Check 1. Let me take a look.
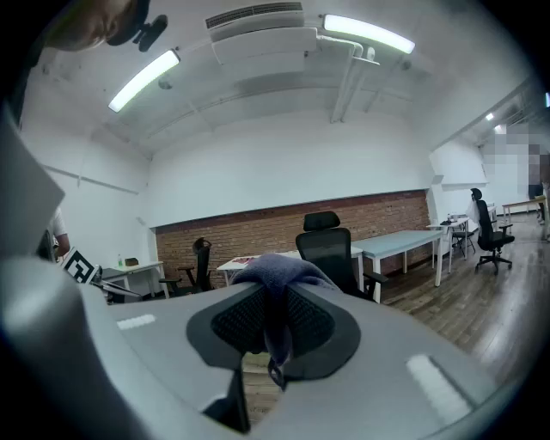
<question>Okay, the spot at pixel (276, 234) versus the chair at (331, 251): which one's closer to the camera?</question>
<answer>the chair at (331, 251)</answer>
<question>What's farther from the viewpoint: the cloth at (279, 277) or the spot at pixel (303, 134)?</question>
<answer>the spot at pixel (303, 134)</answer>
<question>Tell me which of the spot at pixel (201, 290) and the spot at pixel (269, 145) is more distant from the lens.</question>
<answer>the spot at pixel (269, 145)</answer>
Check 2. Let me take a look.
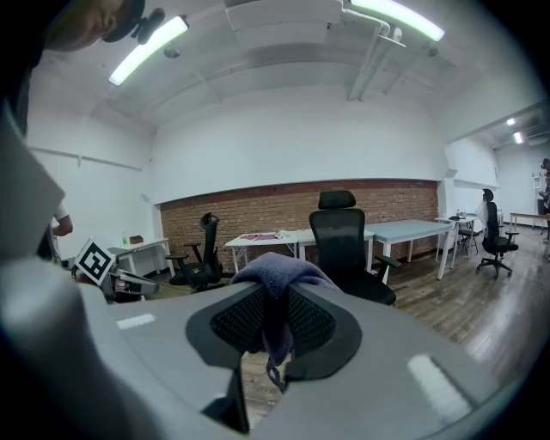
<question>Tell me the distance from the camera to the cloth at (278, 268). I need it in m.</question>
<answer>0.10 metres</answer>
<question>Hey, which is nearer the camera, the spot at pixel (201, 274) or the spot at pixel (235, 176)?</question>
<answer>the spot at pixel (201, 274)</answer>
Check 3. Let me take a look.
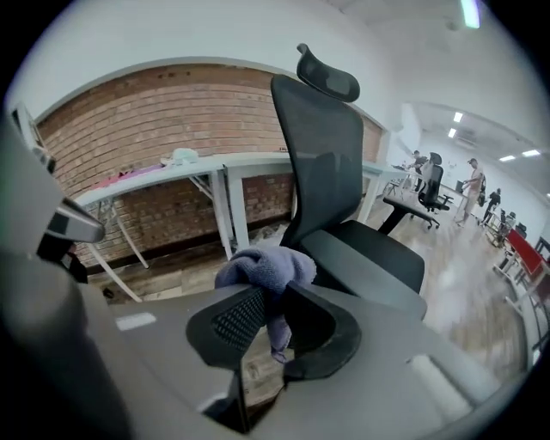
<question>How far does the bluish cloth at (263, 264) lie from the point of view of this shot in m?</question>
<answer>0.10 metres</answer>
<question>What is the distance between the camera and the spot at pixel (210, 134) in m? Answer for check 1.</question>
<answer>1.97 metres</answer>
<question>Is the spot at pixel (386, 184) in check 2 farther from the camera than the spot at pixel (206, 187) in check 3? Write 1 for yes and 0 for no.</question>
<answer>1</answer>
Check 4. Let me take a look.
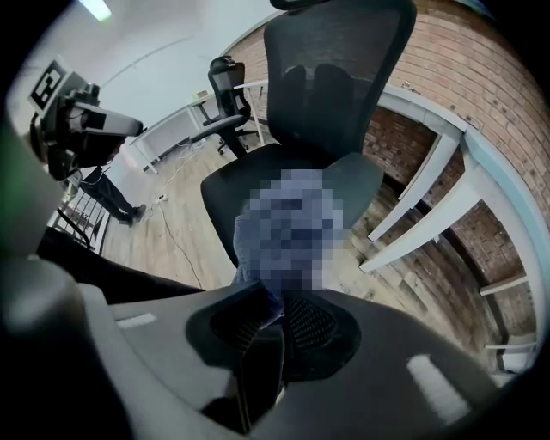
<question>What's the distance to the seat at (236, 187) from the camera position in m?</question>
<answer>0.47 metres</answer>
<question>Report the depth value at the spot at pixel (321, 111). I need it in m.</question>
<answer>0.31 metres</answer>
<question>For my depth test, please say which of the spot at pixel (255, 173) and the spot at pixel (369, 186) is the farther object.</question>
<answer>the spot at pixel (255, 173)</answer>
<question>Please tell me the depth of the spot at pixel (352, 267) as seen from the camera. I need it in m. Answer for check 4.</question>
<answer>0.67 metres</answer>
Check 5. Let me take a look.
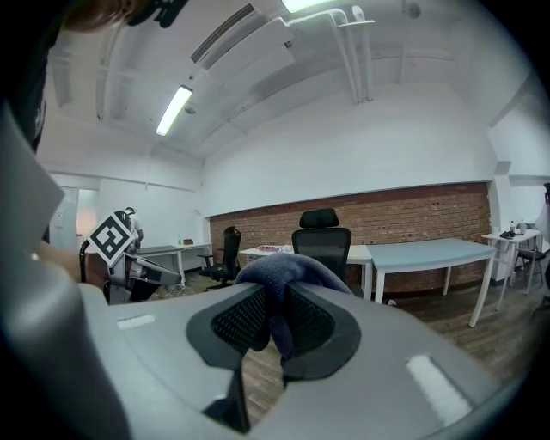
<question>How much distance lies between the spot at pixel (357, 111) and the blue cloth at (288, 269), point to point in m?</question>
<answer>2.25 metres</answer>
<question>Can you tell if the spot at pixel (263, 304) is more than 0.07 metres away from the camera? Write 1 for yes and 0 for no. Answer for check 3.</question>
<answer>1</answer>
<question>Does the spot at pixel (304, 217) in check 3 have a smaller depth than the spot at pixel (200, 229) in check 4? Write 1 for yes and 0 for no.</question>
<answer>1</answer>
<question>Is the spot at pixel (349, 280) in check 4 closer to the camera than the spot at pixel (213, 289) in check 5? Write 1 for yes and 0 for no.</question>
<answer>1</answer>
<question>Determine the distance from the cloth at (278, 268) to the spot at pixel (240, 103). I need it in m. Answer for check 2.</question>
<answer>2.52 metres</answer>
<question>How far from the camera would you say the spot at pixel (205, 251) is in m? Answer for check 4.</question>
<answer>0.88 metres</answer>
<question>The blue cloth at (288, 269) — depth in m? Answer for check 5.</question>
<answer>0.10 metres</answer>
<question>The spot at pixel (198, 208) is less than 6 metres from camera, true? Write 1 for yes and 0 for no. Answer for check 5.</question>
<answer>1</answer>
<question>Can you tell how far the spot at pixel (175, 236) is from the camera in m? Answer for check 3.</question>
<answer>0.94 metres</answer>
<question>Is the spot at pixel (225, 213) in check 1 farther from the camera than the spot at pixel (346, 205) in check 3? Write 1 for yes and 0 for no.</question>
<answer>1</answer>
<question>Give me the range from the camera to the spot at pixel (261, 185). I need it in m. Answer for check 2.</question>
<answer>1.76 metres</answer>
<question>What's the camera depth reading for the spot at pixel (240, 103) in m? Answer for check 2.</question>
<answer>1.64 metres</answer>
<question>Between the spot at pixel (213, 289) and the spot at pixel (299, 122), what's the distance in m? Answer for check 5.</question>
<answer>3.07 metres</answer>
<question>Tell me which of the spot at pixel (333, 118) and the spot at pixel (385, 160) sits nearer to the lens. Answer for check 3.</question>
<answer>the spot at pixel (333, 118)</answer>
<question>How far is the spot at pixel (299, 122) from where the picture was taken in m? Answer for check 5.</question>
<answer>1.78 metres</answer>
